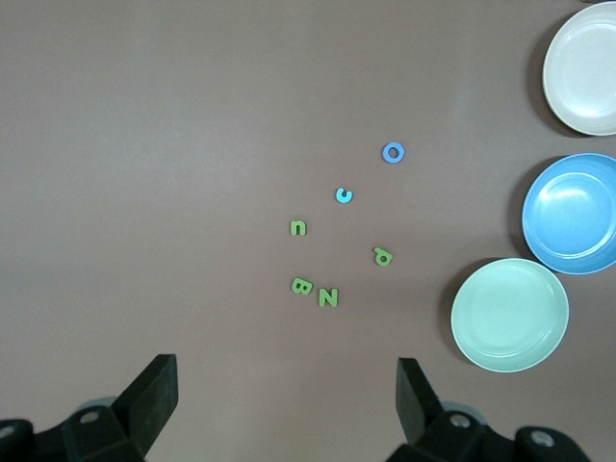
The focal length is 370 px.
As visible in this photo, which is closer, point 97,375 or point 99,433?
point 99,433

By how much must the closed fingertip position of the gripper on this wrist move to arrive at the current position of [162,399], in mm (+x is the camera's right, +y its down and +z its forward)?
(-44, -2, -29)

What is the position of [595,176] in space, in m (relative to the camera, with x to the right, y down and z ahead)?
(0.467, -0.096, 0.608)

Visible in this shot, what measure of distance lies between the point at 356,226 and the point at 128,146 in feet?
1.307

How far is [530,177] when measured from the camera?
617 millimetres

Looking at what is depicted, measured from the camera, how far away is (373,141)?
60.9cm

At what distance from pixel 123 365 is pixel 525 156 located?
2.546 ft

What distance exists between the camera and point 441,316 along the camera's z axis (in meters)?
0.645

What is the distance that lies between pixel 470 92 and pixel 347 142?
0.699 ft

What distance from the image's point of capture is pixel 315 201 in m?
0.621

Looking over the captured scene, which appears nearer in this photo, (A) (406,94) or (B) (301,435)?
(A) (406,94)

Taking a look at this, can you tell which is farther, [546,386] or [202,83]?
[546,386]

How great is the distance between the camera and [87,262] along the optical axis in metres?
0.632

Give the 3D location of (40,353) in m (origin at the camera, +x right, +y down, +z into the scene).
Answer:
(-0.477, 0.209, 0.653)

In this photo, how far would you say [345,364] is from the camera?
25.81 inches

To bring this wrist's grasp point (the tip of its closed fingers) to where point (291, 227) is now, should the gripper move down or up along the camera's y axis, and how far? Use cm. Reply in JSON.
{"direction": "up", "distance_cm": 7.5}

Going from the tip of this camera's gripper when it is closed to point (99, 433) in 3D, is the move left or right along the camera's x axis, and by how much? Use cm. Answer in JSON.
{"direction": "left", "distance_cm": 4.5}

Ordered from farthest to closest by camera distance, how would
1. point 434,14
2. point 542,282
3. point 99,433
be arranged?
1. point 542,282
2. point 434,14
3. point 99,433

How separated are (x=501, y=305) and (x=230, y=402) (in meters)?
0.506

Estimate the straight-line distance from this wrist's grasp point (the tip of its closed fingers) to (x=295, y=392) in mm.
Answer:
543

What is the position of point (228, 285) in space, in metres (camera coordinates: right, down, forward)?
(-0.141, 0.086, 0.638)

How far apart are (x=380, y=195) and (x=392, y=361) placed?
29.1 cm

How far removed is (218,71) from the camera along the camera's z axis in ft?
1.952

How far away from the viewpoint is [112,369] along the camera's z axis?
656mm

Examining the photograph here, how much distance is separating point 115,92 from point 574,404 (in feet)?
3.138

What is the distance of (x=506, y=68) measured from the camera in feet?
1.955

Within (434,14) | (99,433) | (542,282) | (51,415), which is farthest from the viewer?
(51,415)
